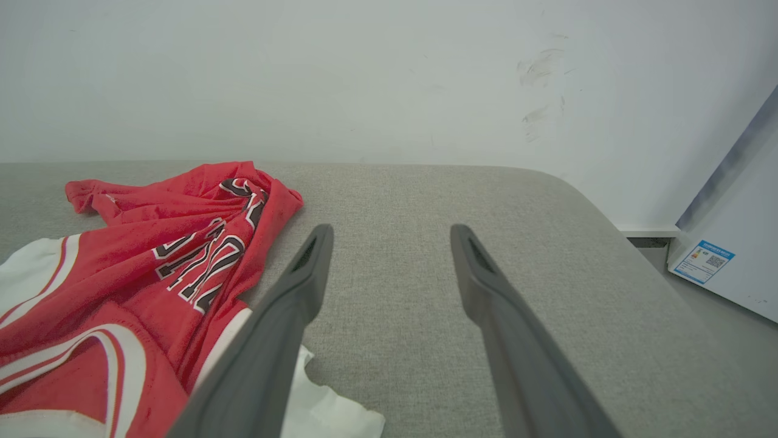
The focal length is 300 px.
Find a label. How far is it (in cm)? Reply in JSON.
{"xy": [702, 261], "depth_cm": 67.9}
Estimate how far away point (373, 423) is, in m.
0.17
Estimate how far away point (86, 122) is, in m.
0.56
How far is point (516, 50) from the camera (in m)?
0.52
